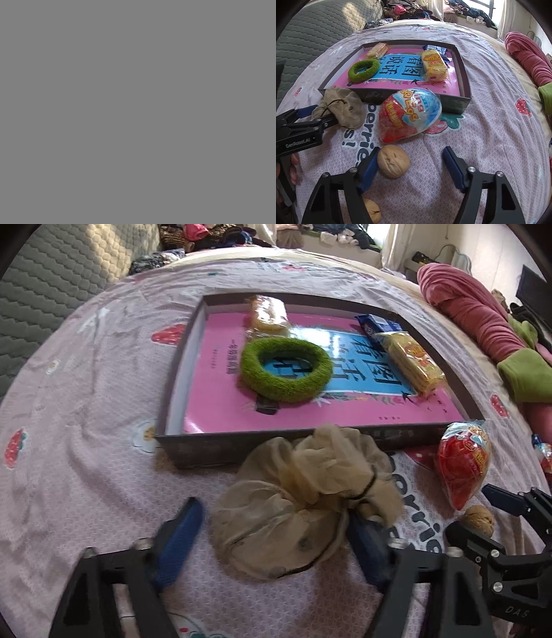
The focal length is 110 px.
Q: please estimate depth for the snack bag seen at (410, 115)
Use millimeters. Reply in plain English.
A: About 99 millimeters.
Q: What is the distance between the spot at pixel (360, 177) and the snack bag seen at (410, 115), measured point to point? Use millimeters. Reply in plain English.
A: I'd say 70 millimeters.
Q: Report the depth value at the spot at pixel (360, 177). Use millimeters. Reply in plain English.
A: It's roughly 65 millimeters from the lens.
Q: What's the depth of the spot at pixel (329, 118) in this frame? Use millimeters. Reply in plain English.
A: About 115 millimeters.
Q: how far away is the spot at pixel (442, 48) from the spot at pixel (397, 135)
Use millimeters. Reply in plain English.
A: ~243 millimeters
